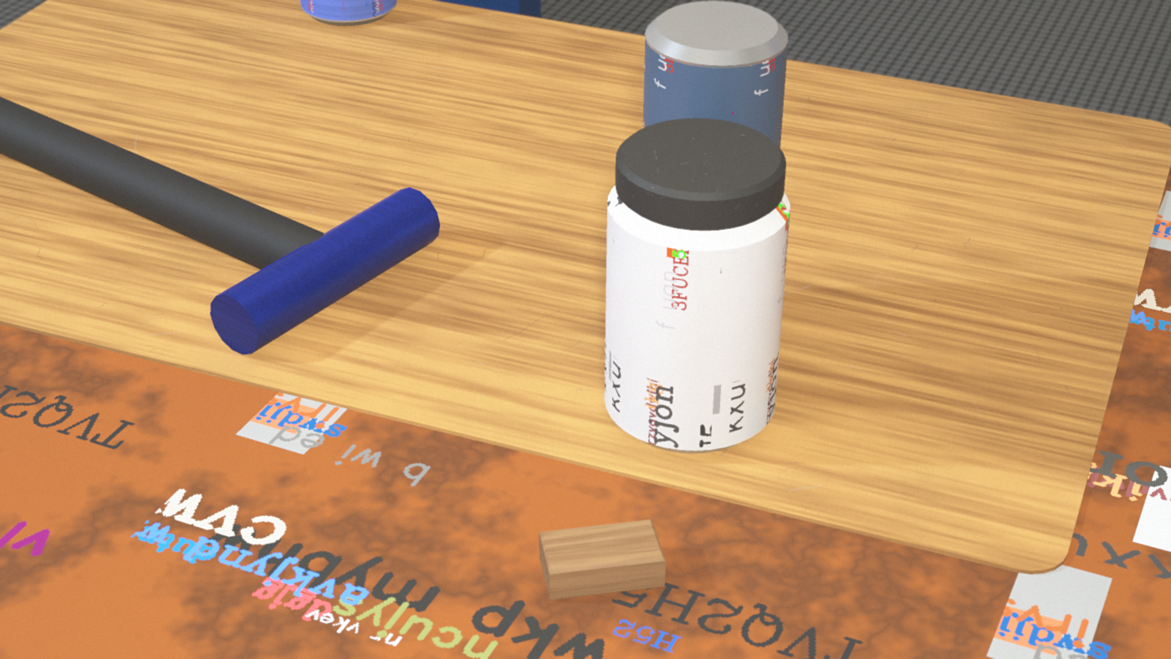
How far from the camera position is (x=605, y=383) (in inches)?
27.44

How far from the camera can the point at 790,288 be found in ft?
2.567

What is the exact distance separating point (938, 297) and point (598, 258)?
5.76 inches

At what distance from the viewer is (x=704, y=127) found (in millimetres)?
663

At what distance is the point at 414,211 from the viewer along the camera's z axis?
788mm

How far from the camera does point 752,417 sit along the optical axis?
2.225 feet

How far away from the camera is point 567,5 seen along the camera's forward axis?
105.46 inches

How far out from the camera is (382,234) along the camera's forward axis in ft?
2.539

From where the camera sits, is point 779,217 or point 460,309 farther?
point 460,309

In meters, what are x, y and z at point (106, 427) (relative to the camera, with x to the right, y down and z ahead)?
(-0.182, 0.037, 0.698)

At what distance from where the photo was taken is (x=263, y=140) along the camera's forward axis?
892 mm

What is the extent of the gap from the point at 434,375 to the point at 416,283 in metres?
0.070

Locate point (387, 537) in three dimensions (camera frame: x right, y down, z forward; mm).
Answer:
(-69, 73, 646)

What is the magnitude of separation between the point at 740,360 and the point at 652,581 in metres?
0.089

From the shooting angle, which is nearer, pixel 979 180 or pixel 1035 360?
pixel 1035 360

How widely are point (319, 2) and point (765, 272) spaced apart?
1.435ft

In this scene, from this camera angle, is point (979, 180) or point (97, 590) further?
point (979, 180)

